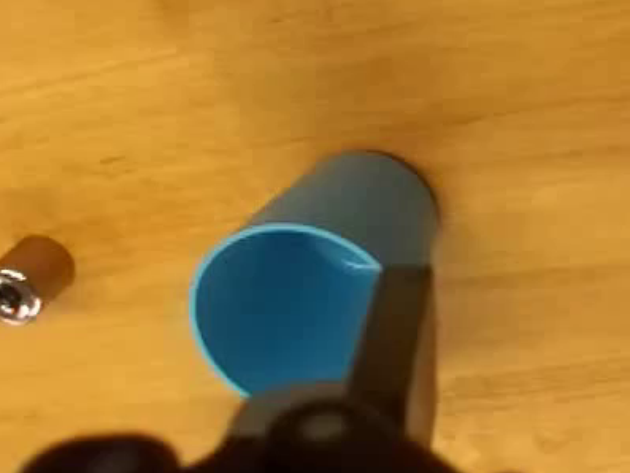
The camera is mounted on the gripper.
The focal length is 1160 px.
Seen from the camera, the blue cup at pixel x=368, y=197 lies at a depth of 41.3 cm.
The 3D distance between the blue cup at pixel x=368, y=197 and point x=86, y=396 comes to 20.5 cm.
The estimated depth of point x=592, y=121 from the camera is 41.5 cm.
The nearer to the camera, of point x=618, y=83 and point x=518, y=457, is point x=618, y=83.
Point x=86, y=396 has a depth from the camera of 55.8 cm.
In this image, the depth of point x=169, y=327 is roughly 52.4 cm.
